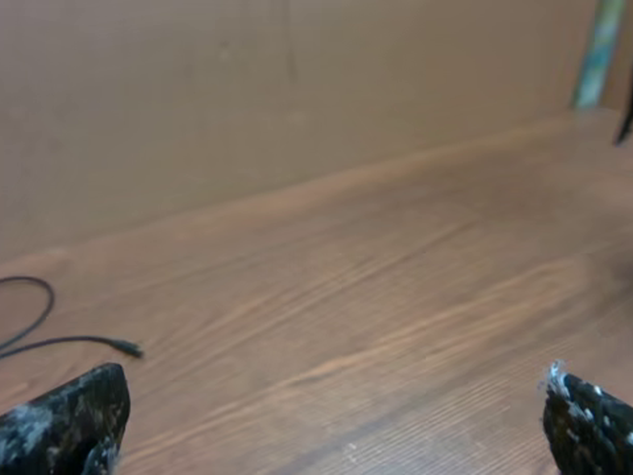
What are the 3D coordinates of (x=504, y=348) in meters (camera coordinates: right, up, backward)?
(0.179, -0.106, -0.395)

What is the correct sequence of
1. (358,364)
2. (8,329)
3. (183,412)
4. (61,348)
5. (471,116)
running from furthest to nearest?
(471,116) > (8,329) > (61,348) > (358,364) > (183,412)

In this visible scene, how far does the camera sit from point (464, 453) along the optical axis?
31.6 cm

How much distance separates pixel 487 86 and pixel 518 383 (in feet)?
2.112

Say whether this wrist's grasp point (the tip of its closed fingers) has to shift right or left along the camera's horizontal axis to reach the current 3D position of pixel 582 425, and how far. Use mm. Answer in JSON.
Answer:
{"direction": "right", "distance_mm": 46}

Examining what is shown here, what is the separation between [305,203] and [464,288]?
28.7 centimetres

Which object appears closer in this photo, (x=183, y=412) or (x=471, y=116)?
(x=183, y=412)

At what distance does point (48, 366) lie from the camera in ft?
1.406

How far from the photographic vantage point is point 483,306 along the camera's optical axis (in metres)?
0.446

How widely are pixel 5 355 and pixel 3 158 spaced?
0.802 ft

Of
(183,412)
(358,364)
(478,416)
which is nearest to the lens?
(478,416)

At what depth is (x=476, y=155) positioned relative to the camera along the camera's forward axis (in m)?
0.773

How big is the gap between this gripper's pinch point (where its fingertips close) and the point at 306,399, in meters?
0.294

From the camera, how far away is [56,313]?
495 millimetres

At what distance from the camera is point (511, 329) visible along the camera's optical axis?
41.5 cm

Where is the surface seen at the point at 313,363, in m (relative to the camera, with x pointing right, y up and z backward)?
(-0.002, -0.118, -0.402)

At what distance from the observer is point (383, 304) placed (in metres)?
0.463

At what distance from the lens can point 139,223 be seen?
64.9cm

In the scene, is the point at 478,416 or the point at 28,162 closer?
the point at 478,416

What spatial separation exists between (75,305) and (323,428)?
1.082ft

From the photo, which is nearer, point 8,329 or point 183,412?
point 183,412

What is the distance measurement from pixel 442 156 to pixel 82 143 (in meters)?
0.574

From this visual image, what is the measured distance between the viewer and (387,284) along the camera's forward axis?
488mm

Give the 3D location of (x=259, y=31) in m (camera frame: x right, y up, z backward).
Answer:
(-0.079, 0.286, -0.598)

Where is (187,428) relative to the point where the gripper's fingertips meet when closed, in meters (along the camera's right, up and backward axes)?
(-0.110, -0.123, -0.262)

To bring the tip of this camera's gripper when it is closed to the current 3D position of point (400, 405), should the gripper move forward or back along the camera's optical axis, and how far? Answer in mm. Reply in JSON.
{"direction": "forward", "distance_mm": 261}

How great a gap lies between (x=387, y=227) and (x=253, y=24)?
0.334m
